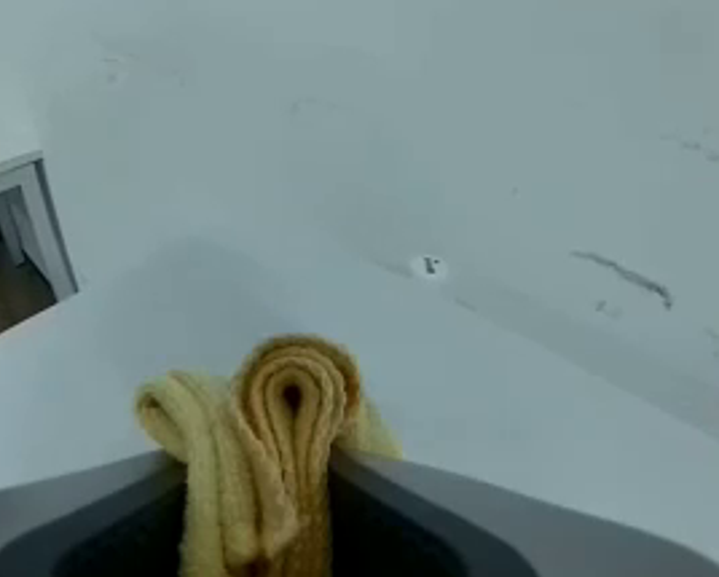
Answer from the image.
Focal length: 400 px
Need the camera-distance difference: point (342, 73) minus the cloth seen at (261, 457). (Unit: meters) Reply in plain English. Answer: Close to 0.233 m.
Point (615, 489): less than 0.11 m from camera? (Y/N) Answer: N
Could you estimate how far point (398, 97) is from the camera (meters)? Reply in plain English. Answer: Estimated at 0.306 m.
